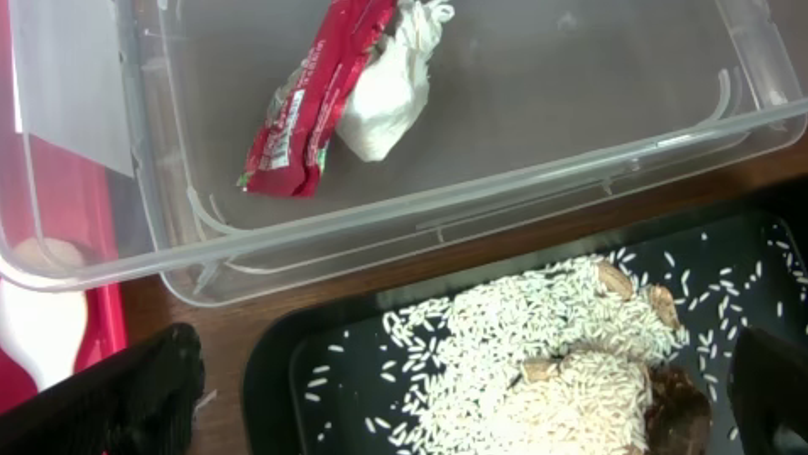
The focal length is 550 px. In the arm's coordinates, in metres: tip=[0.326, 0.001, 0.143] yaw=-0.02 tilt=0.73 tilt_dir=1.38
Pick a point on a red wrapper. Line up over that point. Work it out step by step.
Red wrapper: at (284, 166)
Going straight down, the gripper lands at: (414, 330)
Offset right in the image ≈ -0.053 m
Offset up in the image ≈ 0.060 m
Image right, in the arm's axes = (cos(yaw), sin(yaw)) = (cos(-0.02), sin(-0.02)) = (1.000, -0.020)
Image up, in the arm's axes = (-sin(yaw), cos(yaw)) = (0.020, 1.000)
Move = offset right · image right + offset up · image up = -0.053 · (1.000, -0.020) + 0.060 · (0.020, 1.000) = (-0.052, 0.061) m
New position = tip + move = (0.326, 0.001) + (-0.052, 0.061) = (0.274, 0.062) m
Distance to move = √((-0.052)² + 0.061²) = 0.080 m
Lined up already (within 0.02 m)? 0.080 ≥ 0.02, so no
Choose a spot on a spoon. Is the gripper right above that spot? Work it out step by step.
Spoon: at (39, 318)
Going straight down, the gripper lands at: (414, 330)
Offset right in the image ≈ -0.148 m
Offset up in the image ≈ 0.003 m
Image right, in the arm's axes = (cos(yaw), sin(yaw)) = (cos(-0.02), sin(-0.02)) = (1.000, -0.020)
Image up, in the arm's axes = (-sin(yaw), cos(yaw)) = (0.020, 1.000)
Move = offset right · image right + offset up · image up = -0.148 · (1.000, -0.020) + 0.003 · (0.020, 1.000) = (-0.148, 0.006) m
New position = tip + move = (0.326, 0.001) + (-0.148, 0.006) = (0.178, 0.007) m
Distance to move = √((-0.148)² + 0.006²) = 0.148 m
Lined up (within 0.02 m)? 0.148 ≥ 0.02, so no
